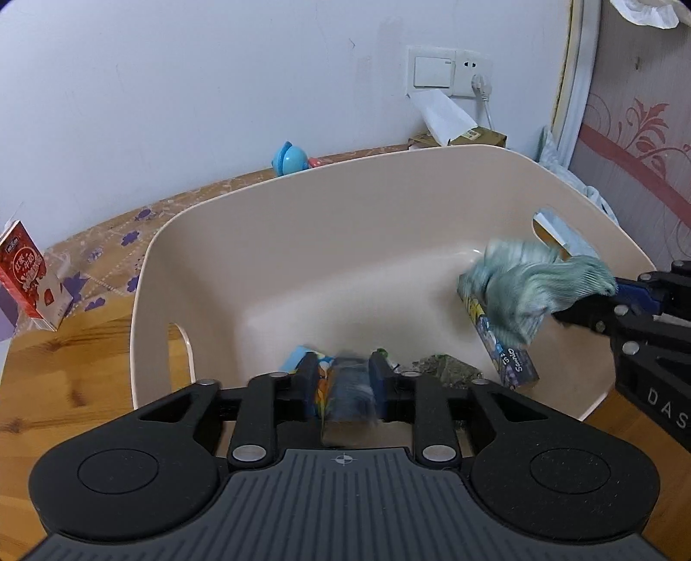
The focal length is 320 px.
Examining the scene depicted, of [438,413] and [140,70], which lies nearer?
[438,413]

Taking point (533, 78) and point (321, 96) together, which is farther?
point (533, 78)

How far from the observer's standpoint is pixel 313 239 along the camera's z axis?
0.248 m

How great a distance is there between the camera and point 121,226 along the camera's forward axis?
393 mm

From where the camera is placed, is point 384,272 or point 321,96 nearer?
point 384,272

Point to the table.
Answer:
(65, 367)

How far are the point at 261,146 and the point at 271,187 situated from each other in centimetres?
28.9

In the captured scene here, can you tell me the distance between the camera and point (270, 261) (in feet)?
0.807

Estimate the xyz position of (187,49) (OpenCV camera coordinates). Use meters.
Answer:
(-0.208, -0.308, 0.301)

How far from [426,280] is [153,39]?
453 mm

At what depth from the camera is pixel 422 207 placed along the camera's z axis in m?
0.267

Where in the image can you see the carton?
(26, 272)

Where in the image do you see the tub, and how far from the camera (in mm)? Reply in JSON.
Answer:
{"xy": [389, 224], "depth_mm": 266}

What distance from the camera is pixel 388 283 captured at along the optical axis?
288 mm

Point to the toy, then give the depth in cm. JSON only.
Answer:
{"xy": [288, 157], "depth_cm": 36.2}

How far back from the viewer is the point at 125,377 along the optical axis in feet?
0.764

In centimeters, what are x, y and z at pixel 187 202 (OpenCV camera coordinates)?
(-23.0, -11.8, 41.9)

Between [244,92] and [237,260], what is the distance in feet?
0.967

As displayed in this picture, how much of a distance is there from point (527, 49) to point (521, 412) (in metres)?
0.669

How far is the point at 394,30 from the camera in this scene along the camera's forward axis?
0.365m

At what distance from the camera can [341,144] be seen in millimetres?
486
